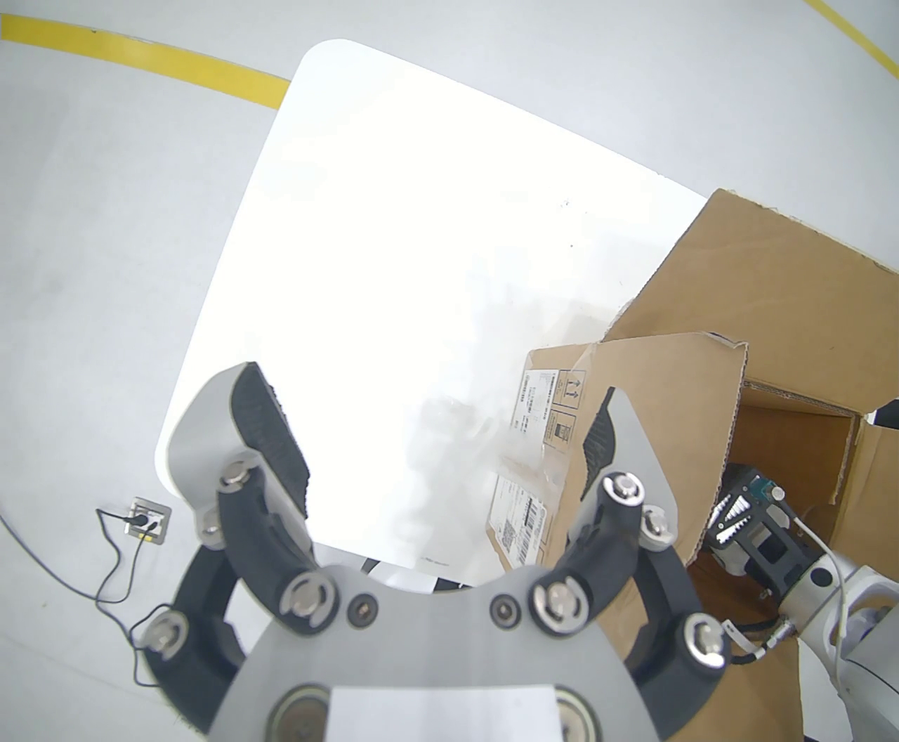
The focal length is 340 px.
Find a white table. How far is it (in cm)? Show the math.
Location: (365, 246)
Edges: (324, 544), (512, 107)
Span in pixels = sqrt((512 - 324)^2 + (544 - 107)^2) = 476 px
True span ≈ 59.7 cm
Distance = focal length * true span / span in pixels = 340 * 59.7 / 476 = 42.6 cm
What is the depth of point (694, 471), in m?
0.160
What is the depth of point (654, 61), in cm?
107.0
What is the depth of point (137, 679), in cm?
94.8
